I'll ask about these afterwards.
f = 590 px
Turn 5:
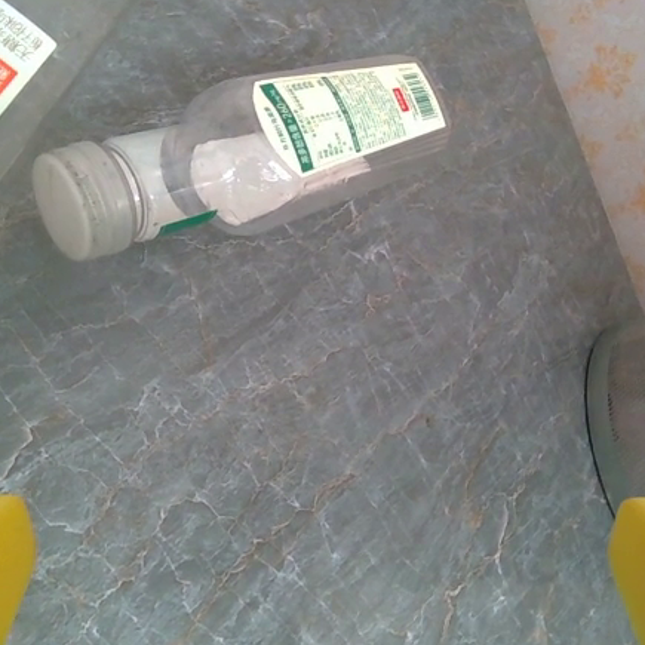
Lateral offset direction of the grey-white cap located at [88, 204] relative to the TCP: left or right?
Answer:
Looks like left.
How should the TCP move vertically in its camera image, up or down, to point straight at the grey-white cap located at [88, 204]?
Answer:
That's a move up.
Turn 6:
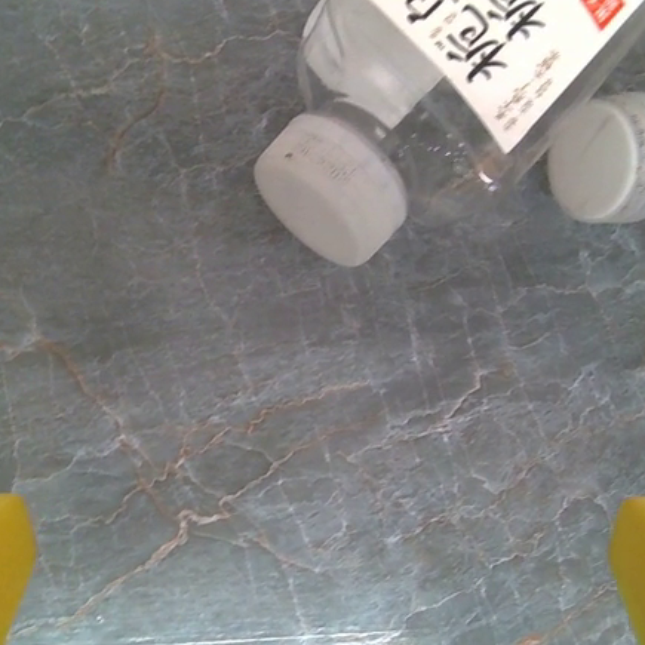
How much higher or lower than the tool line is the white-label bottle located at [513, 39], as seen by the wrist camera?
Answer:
Moving 2.7 inches up aligns it.
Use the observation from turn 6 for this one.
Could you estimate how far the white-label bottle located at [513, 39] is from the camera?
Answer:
Close to 5.9 inches.
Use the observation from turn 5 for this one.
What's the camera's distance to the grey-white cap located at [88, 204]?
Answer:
Maybe 7.6 inches.
